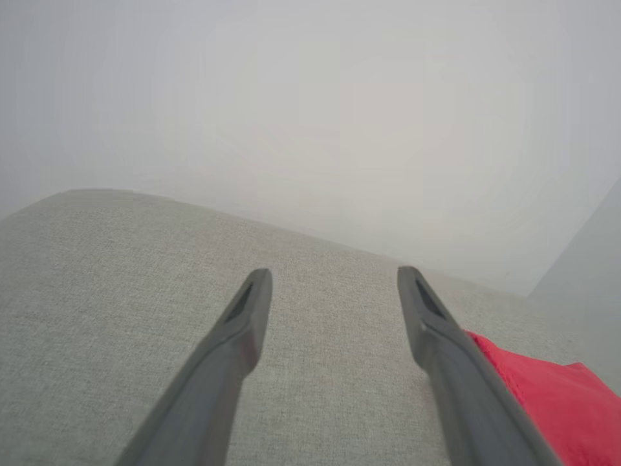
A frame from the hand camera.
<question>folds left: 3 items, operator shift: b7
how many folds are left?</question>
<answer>3 items</answer>
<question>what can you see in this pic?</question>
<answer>two dark gripper fingers, a grey fabric-like surface, a pale wall and a red item at the right.</answer>
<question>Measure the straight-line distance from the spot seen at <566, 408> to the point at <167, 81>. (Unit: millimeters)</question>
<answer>691 millimeters.</answer>
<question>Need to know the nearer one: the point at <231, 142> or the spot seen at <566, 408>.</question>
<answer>The spot seen at <566, 408>.</answer>
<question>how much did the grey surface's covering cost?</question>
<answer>can't tell from a photo</answer>
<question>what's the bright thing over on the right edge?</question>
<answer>something red, looks like fabric</answer>
